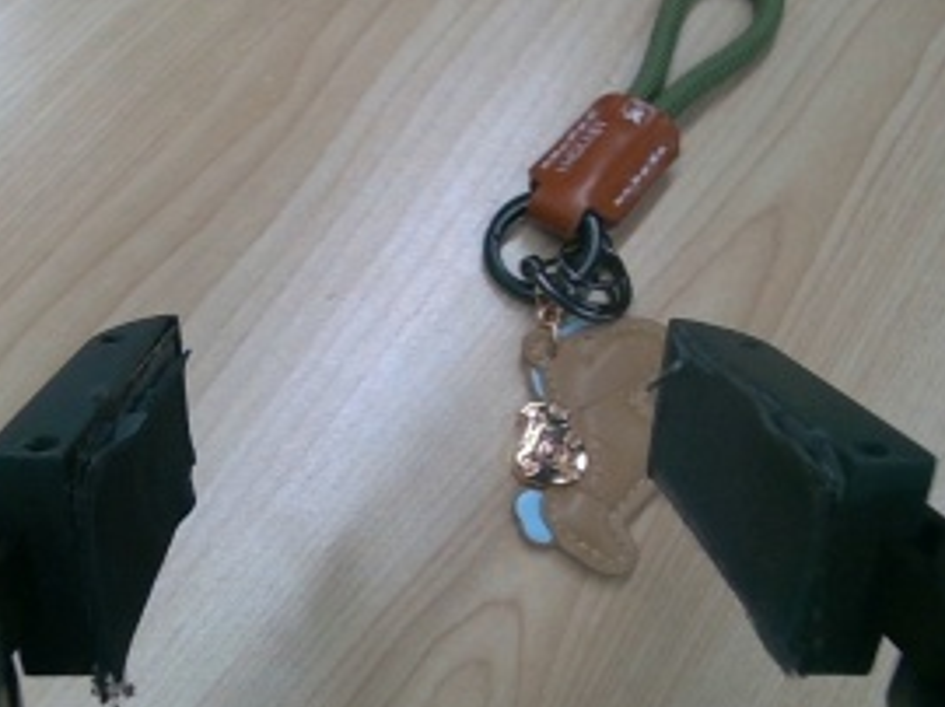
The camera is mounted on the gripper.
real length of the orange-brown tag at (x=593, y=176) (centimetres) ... 4.1
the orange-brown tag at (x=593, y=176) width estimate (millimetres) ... 24
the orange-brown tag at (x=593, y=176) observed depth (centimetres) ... 17.8
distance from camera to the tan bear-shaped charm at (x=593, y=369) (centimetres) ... 17.0
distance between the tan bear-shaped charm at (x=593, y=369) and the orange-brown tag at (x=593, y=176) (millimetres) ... 46
